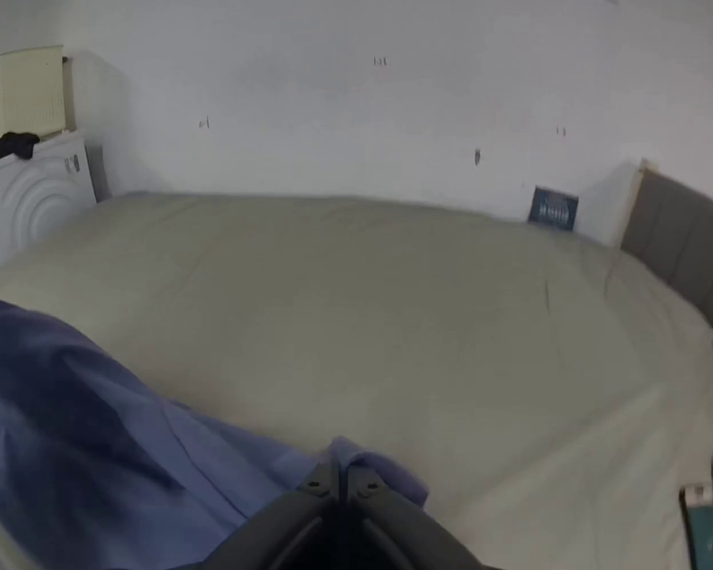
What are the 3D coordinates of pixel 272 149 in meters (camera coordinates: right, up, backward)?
(-0.295, 0.495, -1.091)

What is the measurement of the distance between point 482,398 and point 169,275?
1.853ft

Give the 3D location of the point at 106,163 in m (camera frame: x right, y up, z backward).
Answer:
(-1.177, 0.625, -1.194)

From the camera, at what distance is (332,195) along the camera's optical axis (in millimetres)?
1046

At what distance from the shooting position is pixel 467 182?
1.045 meters

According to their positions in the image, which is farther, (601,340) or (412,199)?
(412,199)

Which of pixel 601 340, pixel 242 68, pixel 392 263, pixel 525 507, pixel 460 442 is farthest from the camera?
pixel 242 68

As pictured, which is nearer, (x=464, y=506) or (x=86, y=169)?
(x=464, y=506)

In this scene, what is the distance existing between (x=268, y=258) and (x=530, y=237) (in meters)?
0.712

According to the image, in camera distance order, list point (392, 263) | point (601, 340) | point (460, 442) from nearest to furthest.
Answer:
point (460, 442) → point (601, 340) → point (392, 263)

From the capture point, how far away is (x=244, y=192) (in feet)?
3.889

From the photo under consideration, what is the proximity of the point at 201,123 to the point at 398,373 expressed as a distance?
1202mm

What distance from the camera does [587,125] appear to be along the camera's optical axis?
2.791 ft

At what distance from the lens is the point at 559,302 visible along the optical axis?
1.743 ft

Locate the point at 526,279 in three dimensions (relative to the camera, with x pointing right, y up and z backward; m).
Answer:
(0.343, 0.020, -0.603)

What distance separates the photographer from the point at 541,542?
0.625 ft

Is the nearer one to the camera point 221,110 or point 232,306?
point 232,306

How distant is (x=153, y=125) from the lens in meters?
1.089

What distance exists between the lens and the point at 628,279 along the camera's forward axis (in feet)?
2.149

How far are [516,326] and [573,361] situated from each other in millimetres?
104

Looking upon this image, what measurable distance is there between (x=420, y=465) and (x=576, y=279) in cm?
59.3

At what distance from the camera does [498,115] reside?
36.05 inches

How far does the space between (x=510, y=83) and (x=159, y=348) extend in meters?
1.164
